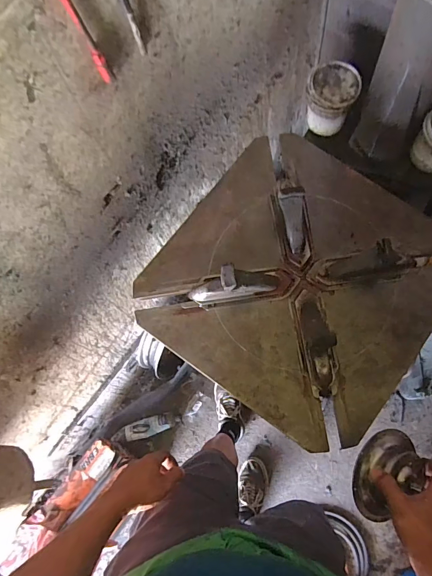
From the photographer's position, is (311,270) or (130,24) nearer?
(130,24)

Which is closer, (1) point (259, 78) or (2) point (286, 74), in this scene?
(1) point (259, 78)

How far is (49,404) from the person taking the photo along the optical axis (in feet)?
3.260

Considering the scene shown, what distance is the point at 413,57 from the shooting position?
34.24 inches

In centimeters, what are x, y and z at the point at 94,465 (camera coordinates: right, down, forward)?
(-39.1, 58.9, 116.3)

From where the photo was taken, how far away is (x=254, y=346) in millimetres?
741

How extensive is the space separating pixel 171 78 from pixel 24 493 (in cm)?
89.9

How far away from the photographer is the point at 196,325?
770 millimetres

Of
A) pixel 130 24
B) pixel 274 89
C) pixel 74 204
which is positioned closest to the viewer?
pixel 130 24

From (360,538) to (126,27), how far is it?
61.38 inches

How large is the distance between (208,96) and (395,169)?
1.777 ft

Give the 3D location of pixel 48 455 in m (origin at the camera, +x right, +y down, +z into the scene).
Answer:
(-0.511, 0.532, 1.126)

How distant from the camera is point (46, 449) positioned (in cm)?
110.1

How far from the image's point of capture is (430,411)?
1.309 m

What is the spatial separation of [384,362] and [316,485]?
2.649 feet

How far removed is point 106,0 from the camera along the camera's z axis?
613 millimetres

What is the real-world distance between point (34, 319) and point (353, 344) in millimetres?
645

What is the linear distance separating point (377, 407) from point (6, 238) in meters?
0.711

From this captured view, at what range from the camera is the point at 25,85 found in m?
0.566

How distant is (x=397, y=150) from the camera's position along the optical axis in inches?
40.29

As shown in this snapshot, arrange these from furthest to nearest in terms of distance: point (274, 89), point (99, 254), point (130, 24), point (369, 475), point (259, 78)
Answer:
point (274, 89), point (259, 78), point (99, 254), point (130, 24), point (369, 475)

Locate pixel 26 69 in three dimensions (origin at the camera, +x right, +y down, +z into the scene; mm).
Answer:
(-231, -262, 558)

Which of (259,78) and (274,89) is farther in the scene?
(274,89)
